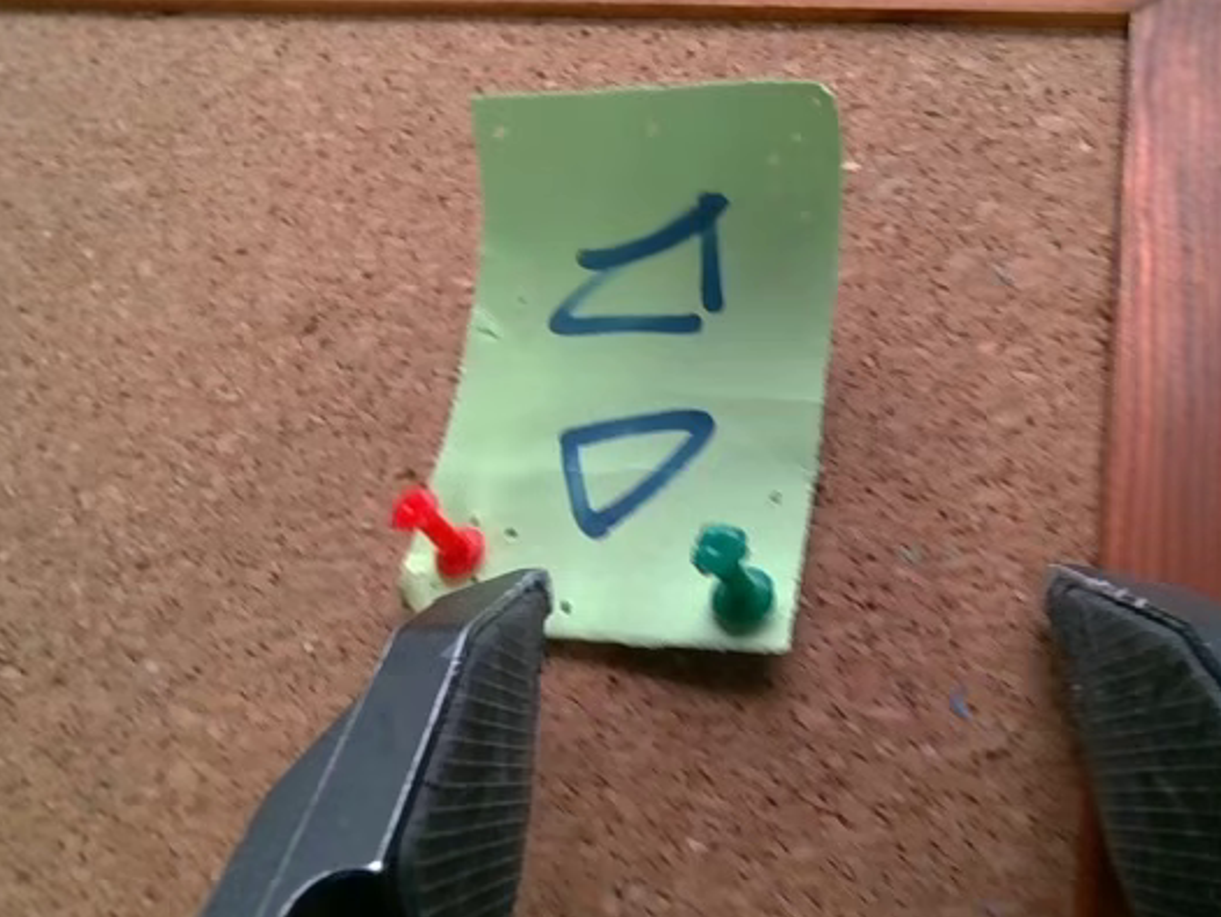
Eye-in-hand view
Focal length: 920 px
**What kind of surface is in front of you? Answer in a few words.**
A wood-framed cork board

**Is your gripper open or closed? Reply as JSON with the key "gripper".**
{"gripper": "open"}

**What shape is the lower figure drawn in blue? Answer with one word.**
Triangle

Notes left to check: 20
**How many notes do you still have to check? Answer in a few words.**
20 notes

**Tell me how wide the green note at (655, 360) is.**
2.0 inches

